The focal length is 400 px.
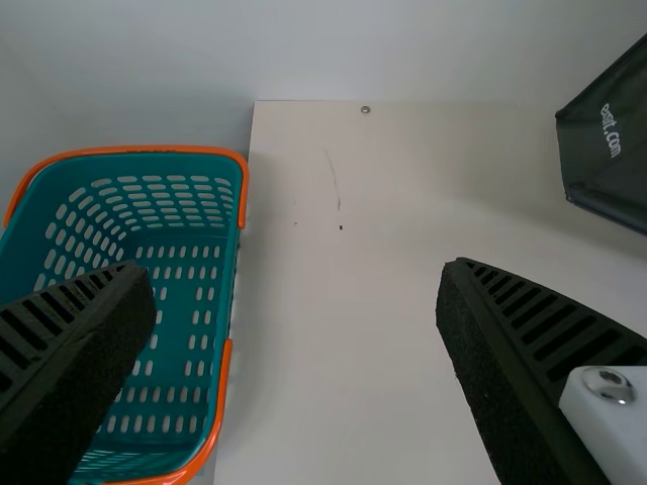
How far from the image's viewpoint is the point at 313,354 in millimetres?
428

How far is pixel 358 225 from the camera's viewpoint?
0.504m

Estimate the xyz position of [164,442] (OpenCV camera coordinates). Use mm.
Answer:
(-192, 248, 471)

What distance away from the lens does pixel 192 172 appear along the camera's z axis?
539 millimetres

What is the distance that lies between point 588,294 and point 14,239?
653 mm

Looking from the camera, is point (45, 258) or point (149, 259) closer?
point (45, 258)

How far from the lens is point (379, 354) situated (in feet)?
1.403

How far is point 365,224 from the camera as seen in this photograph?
1.655 ft

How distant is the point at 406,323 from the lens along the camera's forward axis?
44.4 centimetres

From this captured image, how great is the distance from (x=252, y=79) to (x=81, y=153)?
25.0 cm

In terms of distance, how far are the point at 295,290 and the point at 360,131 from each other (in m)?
0.260

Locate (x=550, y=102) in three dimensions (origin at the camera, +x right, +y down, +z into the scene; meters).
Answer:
(0.352, -0.207, 0.606)

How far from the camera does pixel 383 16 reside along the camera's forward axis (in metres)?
0.489

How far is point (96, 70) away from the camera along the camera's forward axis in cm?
55.7

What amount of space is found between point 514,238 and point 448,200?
94mm

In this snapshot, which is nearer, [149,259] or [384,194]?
[384,194]

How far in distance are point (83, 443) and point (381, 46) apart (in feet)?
1.801

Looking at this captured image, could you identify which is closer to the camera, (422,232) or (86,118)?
(422,232)

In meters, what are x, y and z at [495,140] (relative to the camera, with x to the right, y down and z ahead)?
(0.251, -0.139, 0.571)

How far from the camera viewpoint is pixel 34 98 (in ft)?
1.898

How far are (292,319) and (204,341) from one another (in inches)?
7.55
